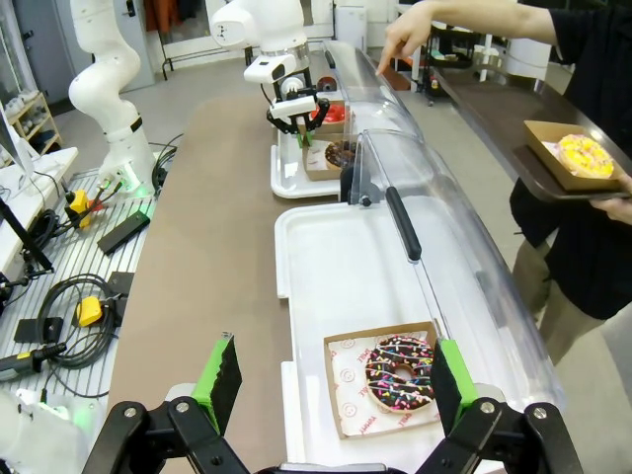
I'm checking: the sprinkle donut at <400, 371> further than 70 cm from the camera?
[A] No [B] Yes
Answer:
A
Find the real distance, not the image one, between the spot at pixel <250, 160> and the sprinkle donut at <400, 371>.
[A] 110.2 cm [B] 55.7 cm [C] 78.4 cm
Answer:
B
depth from camera for the spot at pixel <438, 194>
[A] 20.7 cm [B] 39.7 cm
Answer:
B
